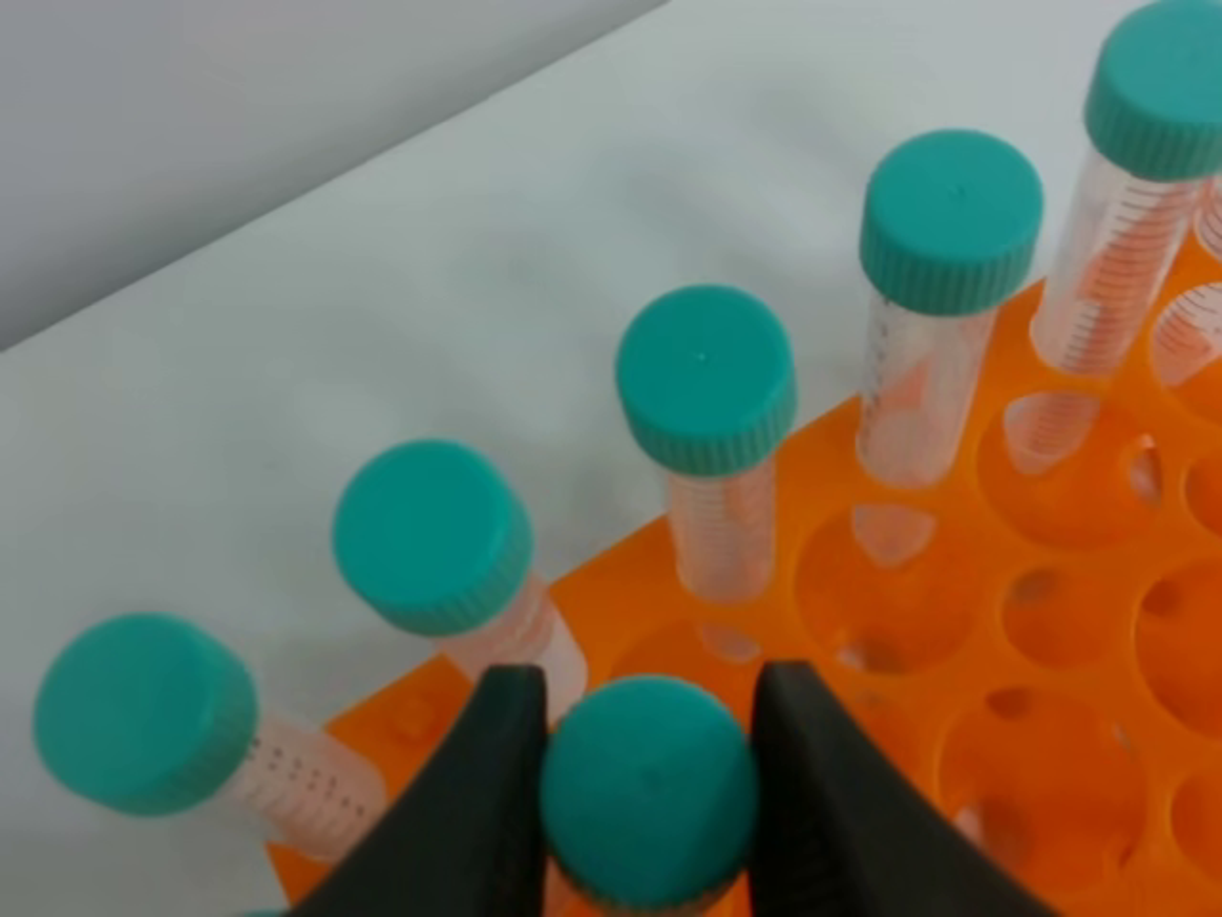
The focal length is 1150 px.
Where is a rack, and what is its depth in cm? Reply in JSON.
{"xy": [1072, 650], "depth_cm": 17.8}
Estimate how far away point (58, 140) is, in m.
0.274
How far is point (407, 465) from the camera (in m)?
0.123
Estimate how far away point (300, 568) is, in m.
0.256
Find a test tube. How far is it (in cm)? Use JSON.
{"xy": [652, 805], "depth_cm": 10.6}
